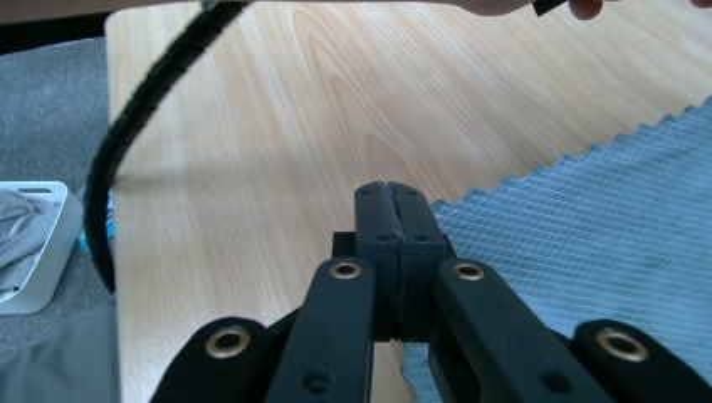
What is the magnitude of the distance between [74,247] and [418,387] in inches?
40.47

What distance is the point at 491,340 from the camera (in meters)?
0.06

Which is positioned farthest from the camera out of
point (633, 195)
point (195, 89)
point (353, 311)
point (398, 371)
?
point (195, 89)

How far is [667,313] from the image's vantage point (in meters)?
0.17

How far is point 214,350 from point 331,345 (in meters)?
0.02

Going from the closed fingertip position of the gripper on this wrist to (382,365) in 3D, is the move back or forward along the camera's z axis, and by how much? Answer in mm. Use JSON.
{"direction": "forward", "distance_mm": 23}

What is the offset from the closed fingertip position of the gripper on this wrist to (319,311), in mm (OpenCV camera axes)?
(-15, 12, -51)

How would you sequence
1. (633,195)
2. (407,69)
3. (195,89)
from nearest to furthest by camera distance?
(633,195) < (195,89) < (407,69)

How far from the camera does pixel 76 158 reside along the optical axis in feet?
3.14

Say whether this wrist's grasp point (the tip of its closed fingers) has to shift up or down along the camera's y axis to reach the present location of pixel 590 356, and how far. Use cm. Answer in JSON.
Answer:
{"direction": "down", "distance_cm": 1.7}

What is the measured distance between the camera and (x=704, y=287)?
0.17 meters

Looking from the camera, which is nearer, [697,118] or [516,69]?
[697,118]

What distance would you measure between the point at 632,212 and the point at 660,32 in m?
0.21

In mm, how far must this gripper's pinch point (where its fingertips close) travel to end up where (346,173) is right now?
89

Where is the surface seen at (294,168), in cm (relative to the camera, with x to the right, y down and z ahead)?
(-3.3, -1.8, 19.8)

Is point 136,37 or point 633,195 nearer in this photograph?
point 633,195

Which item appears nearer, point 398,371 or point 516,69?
point 398,371

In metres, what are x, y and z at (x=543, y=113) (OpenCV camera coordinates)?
(0.121, -0.057, 0.234)

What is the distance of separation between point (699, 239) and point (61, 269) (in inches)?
42.32

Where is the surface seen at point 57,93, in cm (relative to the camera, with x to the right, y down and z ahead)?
(-89.7, -32.6, 109.2)

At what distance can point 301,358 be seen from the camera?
5.2cm

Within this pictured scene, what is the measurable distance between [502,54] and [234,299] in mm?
248

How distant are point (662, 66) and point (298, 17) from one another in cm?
27.7

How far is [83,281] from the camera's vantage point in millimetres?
831

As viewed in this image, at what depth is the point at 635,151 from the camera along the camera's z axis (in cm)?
19.7

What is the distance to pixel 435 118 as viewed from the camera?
0.739ft

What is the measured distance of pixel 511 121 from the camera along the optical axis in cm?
22.7
